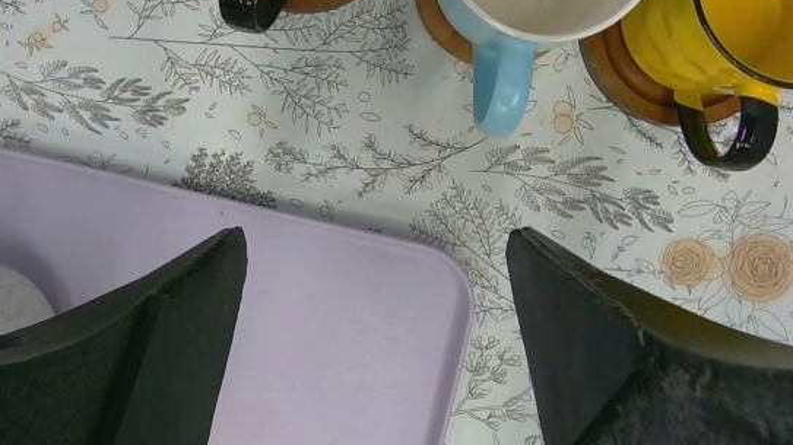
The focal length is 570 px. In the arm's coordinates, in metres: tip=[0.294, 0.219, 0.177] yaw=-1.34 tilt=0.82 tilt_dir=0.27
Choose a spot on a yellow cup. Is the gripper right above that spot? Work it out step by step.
Yellow cup: pixel (739, 18)
Going straight down, the gripper lands at: (394, 189)
Offset right in the image: about 0.178 m
Offset up in the image: about 0.089 m
Image right, in the arm's axes = (cos(yaw), sin(yaw)) = (cos(-1.34), sin(-1.34)) = (0.229, -0.973)
Image up, in the arm's axes = (-sin(yaw), cos(yaw)) = (0.973, 0.229)
Move = offset right * image right + offset up * image up = 0.178 * (0.229, -0.973) + 0.089 * (0.973, 0.229) = (0.127, -0.153) m
New position = tip + move = (0.294, 0.219) + (0.127, -0.153) = (0.421, 0.066) m
Length of the move = sqrt(0.127^2 + (-0.153)^2) = 0.199 m
Lined up (within 0.02 m)? 0.199 >= 0.02, so no
